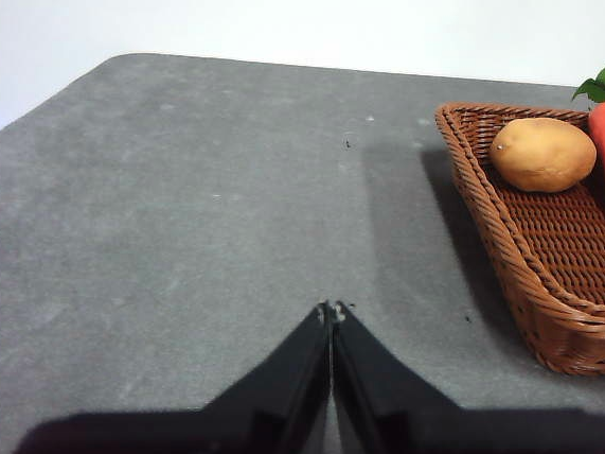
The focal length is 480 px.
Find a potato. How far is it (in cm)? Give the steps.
Location: (538, 153)
Edges: (490, 154), (595, 154)
Apparent span = 595 − 490 = 105 px
True span ≈ 8.4 cm
Distance from the camera = focal length × true span ÷ apparent span = 480 × 8.4 ÷ 105 = 38.4 cm
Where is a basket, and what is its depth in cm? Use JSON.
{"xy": [581, 283], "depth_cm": 31.7}
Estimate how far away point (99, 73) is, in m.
0.628
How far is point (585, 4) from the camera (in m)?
0.680
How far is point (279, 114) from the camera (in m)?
0.554
